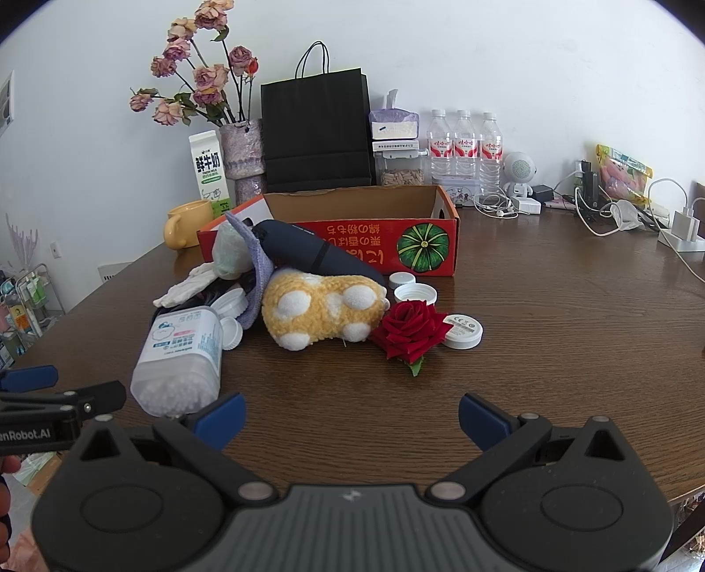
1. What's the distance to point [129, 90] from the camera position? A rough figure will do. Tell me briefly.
Approximately 708 millimetres.
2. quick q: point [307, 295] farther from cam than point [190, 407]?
Yep
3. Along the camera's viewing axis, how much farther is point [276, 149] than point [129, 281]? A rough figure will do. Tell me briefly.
221 millimetres behind.
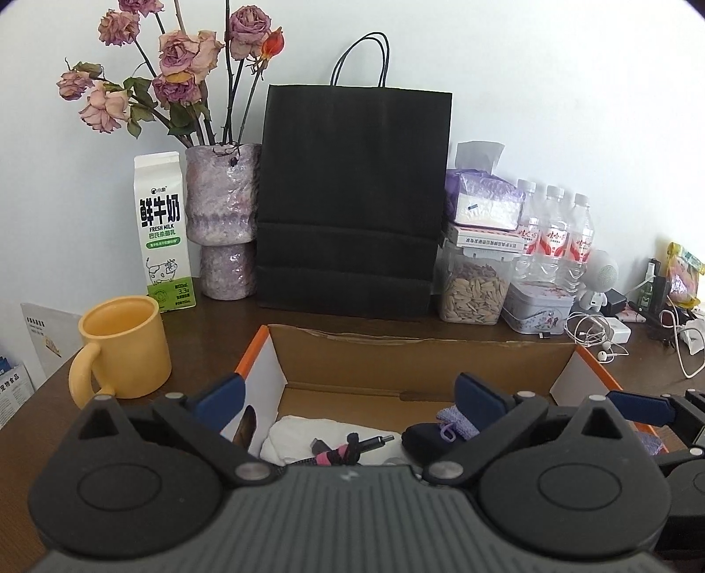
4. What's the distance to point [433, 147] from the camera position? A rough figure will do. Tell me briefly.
Approximately 386 millimetres.
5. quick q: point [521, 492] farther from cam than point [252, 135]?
Nope
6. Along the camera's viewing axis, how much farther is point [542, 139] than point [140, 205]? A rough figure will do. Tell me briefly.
92 millimetres behind.
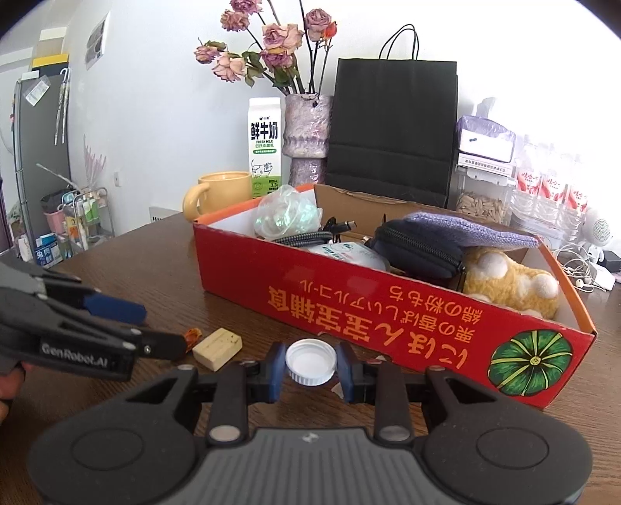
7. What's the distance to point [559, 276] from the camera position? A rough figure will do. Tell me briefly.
Approximately 189 millimetres.
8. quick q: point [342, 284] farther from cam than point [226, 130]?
Nope
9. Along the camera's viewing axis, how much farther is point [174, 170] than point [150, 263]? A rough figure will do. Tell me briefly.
674 millimetres behind.
